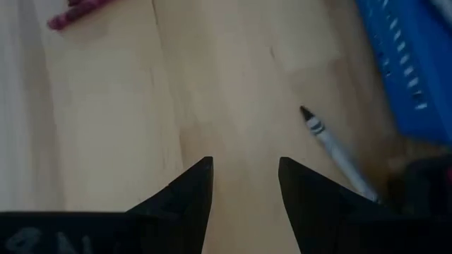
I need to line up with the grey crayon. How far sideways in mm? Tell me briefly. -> Close to 68 millimeters to the right.
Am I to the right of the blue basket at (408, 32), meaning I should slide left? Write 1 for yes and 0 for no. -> 0
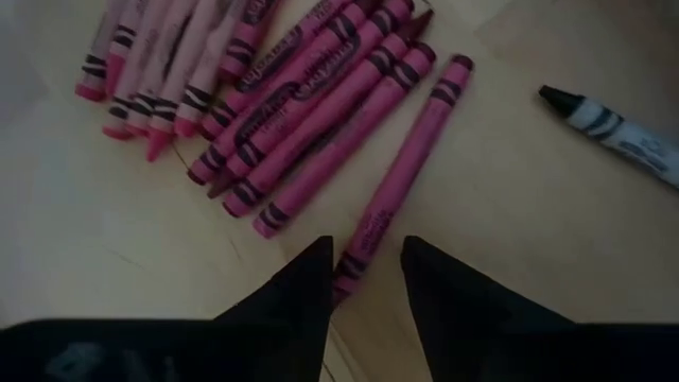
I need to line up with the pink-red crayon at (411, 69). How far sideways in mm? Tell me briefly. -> Close to 10 millimeters to the right.
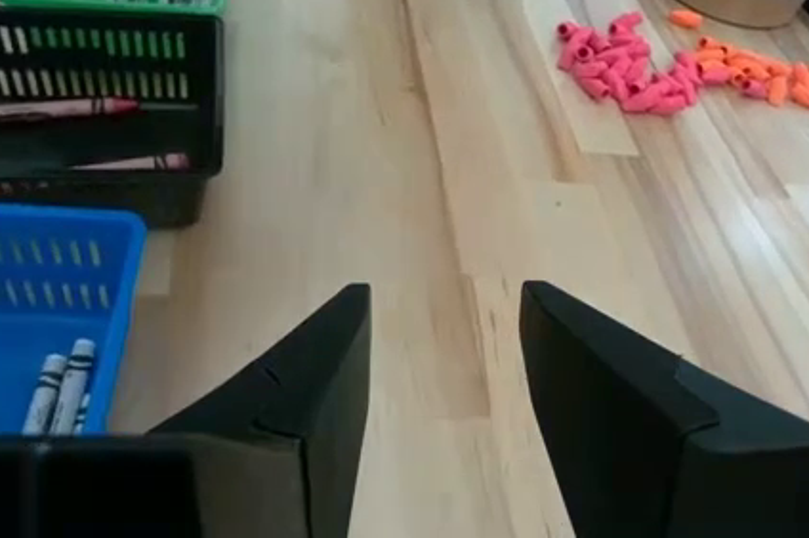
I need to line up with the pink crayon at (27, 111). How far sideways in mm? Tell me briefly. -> Close to 198 millimeters to the left.
